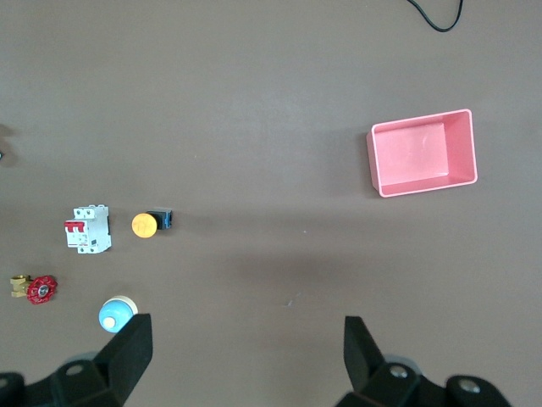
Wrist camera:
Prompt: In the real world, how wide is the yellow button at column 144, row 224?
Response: About 3.9 cm.

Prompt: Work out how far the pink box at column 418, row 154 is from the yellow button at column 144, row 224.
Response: About 45.9 cm.

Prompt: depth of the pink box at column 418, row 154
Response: About 54.6 cm.

